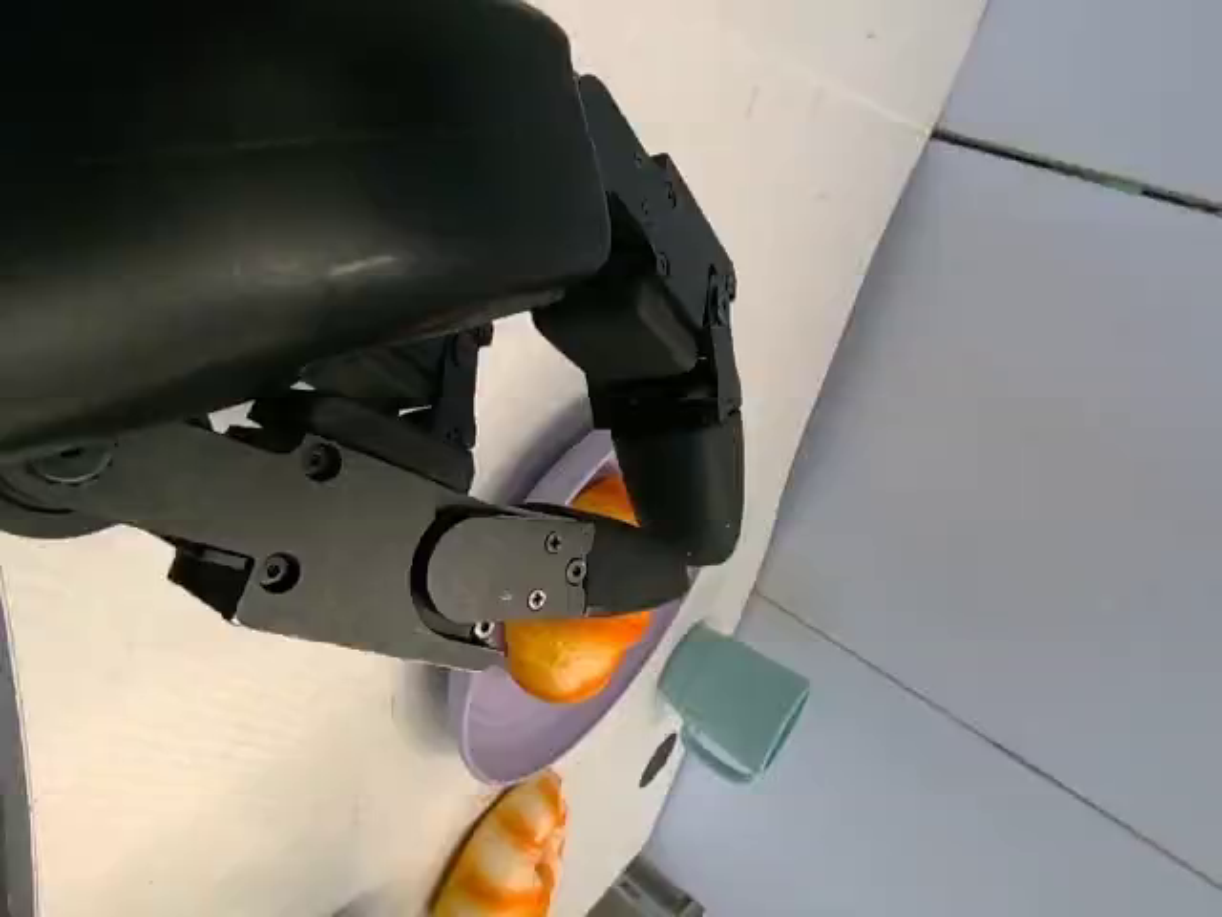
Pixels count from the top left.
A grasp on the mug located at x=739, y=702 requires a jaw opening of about 10cm.
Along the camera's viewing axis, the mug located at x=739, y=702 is 51cm out.
